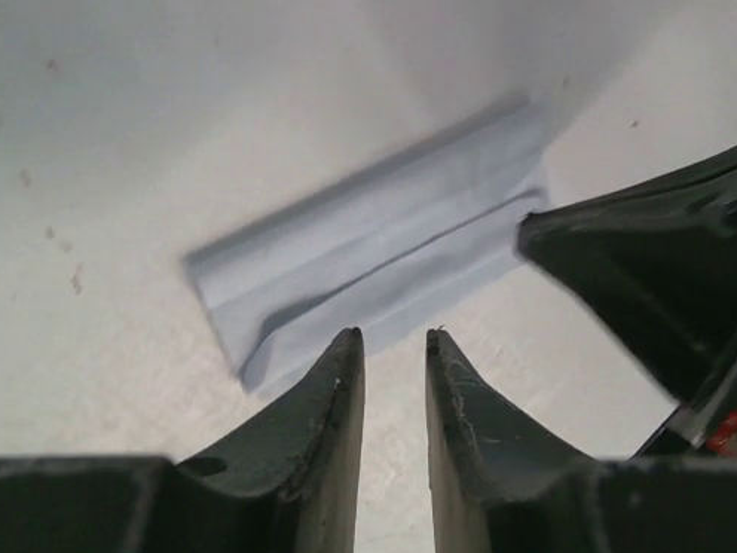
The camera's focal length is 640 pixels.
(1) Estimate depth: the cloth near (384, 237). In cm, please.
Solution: roughly 22.2 cm
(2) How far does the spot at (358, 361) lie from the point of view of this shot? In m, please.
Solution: roughly 0.123 m
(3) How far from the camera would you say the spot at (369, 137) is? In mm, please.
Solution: roughly 205 mm
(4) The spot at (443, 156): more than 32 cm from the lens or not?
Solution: no
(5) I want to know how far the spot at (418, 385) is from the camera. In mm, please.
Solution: roughly 257 mm
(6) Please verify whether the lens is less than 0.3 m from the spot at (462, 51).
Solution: yes
